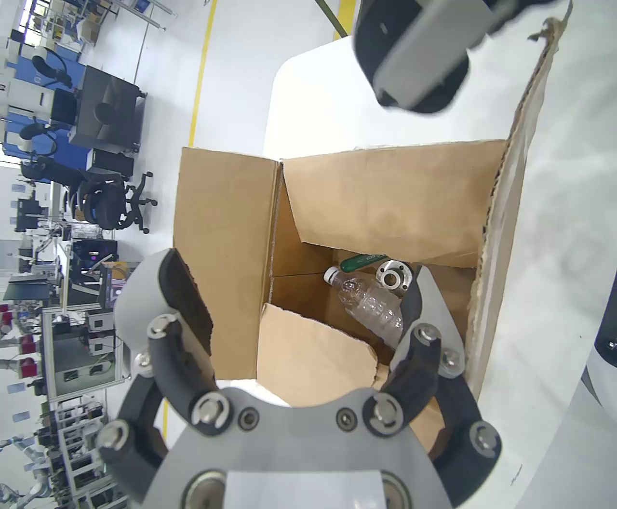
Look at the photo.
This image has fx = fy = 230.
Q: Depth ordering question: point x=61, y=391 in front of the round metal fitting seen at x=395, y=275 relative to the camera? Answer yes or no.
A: no
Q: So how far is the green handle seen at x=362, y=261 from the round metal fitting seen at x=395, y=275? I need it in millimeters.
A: That's roughly 56 mm.
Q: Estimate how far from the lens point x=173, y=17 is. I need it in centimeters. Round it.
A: Roughly 240 cm from the viewpoint.
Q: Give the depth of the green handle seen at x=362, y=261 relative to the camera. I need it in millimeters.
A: Maybe 379 mm.
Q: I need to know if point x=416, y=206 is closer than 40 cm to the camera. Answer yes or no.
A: yes
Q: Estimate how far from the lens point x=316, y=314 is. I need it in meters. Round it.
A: Around 0.41 m.
